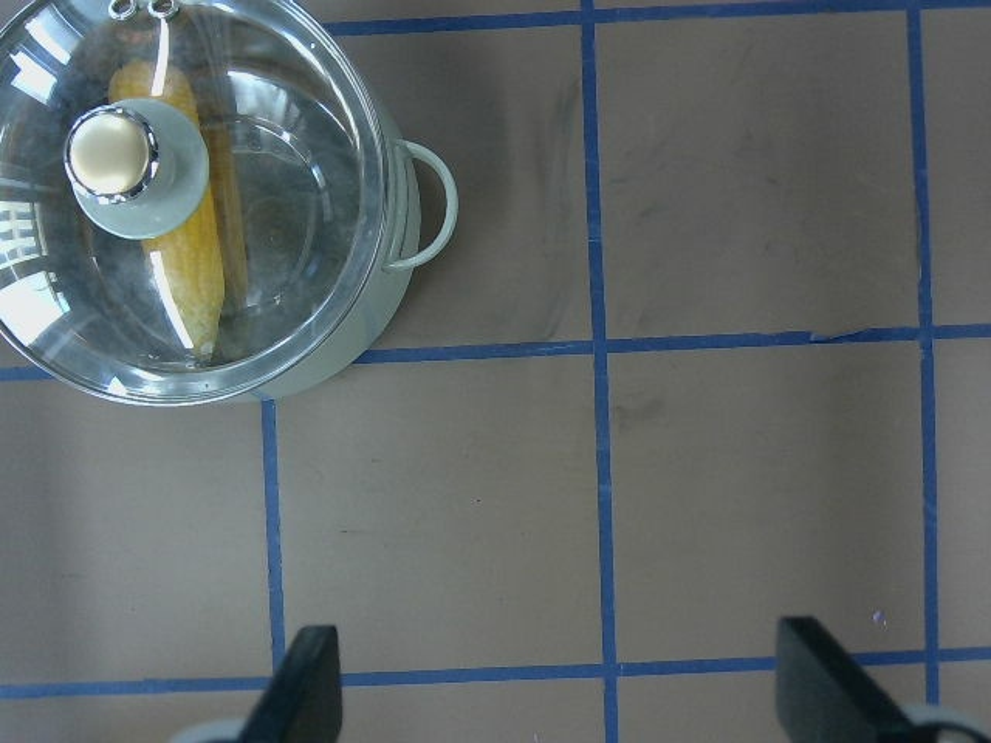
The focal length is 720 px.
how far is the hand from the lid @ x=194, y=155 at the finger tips Estimated at 30.2 cm.
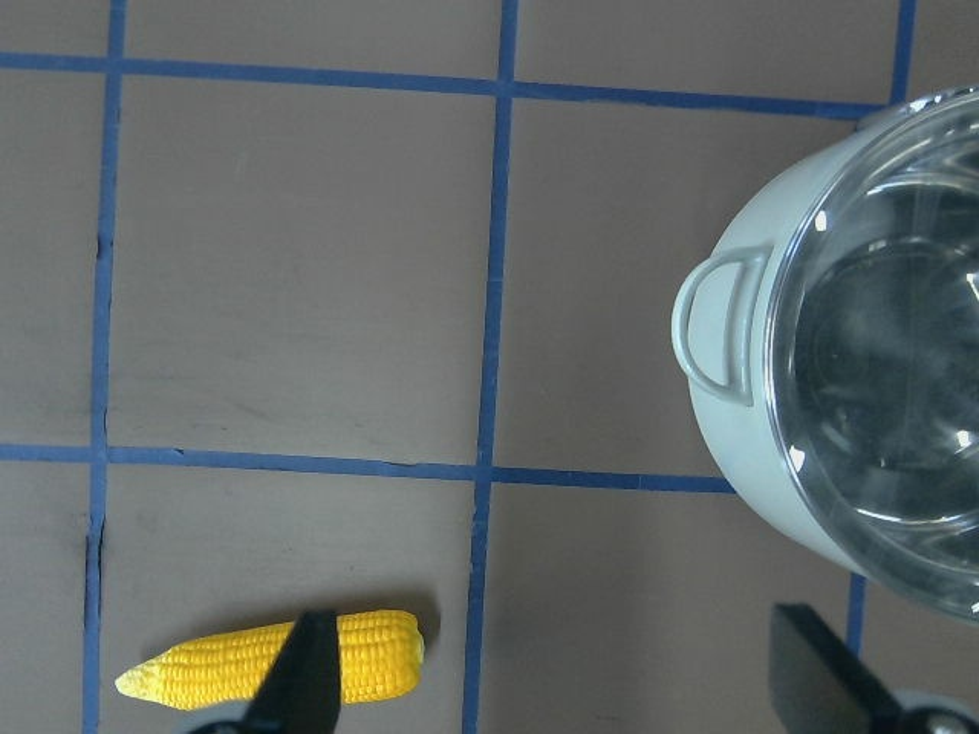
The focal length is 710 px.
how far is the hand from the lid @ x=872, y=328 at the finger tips Estimated at 31.9 cm.
